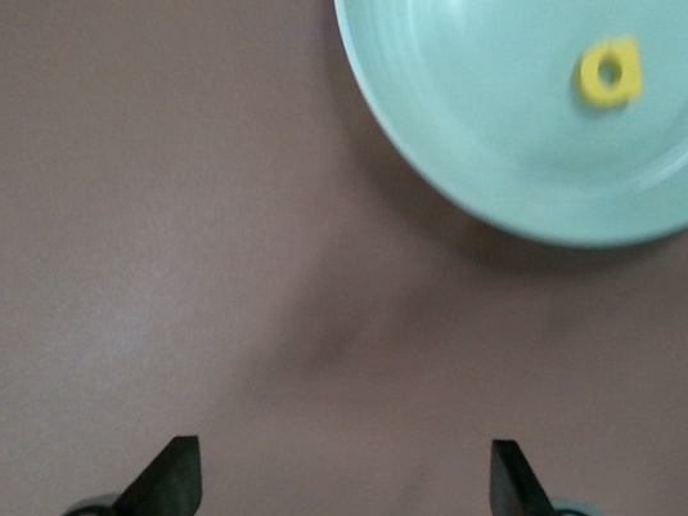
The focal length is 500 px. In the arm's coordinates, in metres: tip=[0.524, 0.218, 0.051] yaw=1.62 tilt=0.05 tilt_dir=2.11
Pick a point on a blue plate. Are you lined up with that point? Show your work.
Blue plate: at (466, 48)
Going straight down, the gripper lands at: (351, 391)
Gap right in the image ≈ 0.048 m
Gap up in the image ≈ 0.144 m
Image right, in the arm's axes = (cos(yaw), sin(yaw)) = (cos(1.62), sin(1.62)) = (-0.049, 0.999)
Image up, in the arm's axes = (-sin(yaw), cos(yaw)) = (-0.999, -0.049)
Move = gap right × image right + gap up × image up = 0.048 × (-0.049, 0.999) + 0.144 × (-0.999, -0.049) = (-0.146, 0.041) m
New position = tip + move = (0.524, 0.218) + (-0.146, 0.041) = (0.378, 0.259) m
Distance to move = √((-0.146)² + 0.041²) = 0.152 m
Lined up (within 0.02 m)? 0.152 ≥ 0.02, so no
